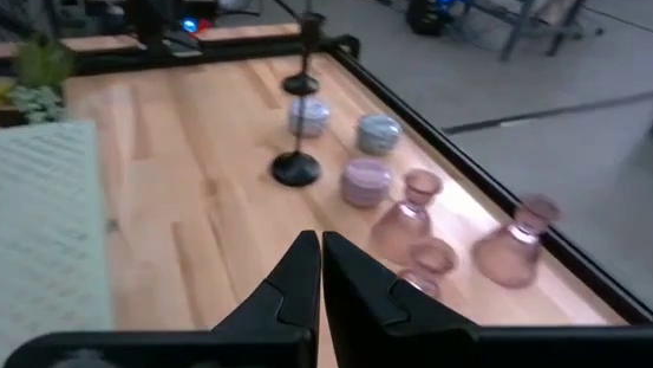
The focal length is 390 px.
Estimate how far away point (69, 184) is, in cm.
28.4
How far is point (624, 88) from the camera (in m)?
2.810
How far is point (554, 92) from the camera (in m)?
2.680
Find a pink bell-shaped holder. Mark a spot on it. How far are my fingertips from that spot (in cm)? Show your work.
Where the fingertips would meet: pixel (328, 250), depth ≈ 10.9 cm
Pink bell-shaped holder: pixel (507, 251), depth ≈ 40.3 cm
Forward = object depth − fingertip depth = 40.3 − 10.9 = 29.4 cm
Right of the fingertips ≈ 21.8 cm
Down from the fingertips ≈ 5.2 cm
Total distance = √(forward² + right² + down²) = √(29.4² + 21.8² + 5.2²) = 37.0 cm
